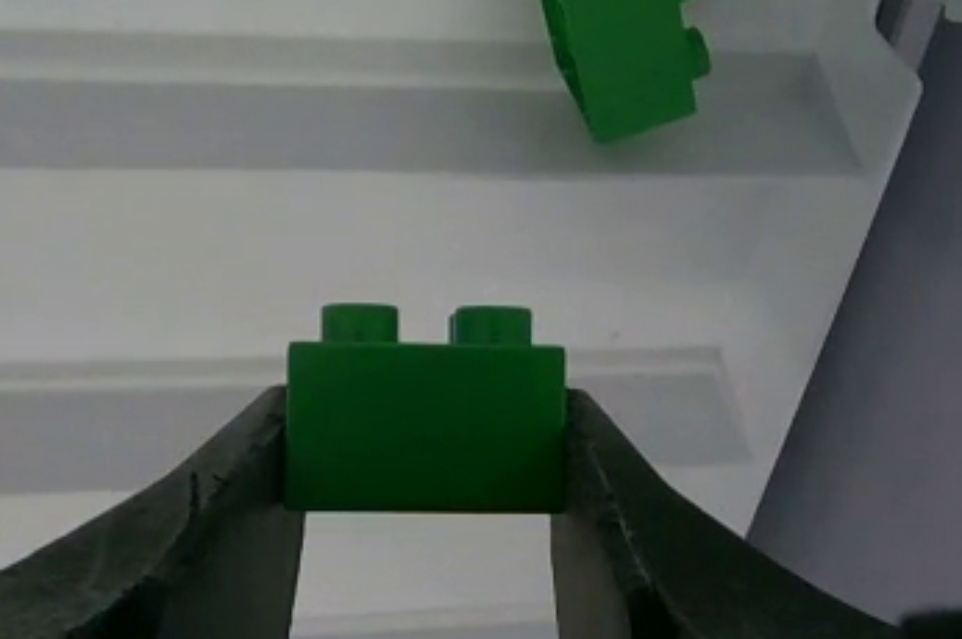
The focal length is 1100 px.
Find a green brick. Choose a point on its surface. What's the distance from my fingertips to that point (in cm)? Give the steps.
Where the fingertips would meet: at (427, 411), depth ≈ 14.9 cm
Green brick: at (398, 426), depth ≈ 13.3 cm
Forward = object depth − fingertip depth = 13.3 − 14.9 = -1.6 cm
Right of the fingertips ≈ -0.3 cm
Down from the fingertips ≈ 0.0 cm
Straight-line distance = √(forward² + right² + down²) = √((-1.6)² + (-0.3)² + 0.0²) = 1.6 cm
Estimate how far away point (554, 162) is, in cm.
20.3
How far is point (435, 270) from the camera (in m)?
0.247
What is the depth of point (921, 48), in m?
0.205
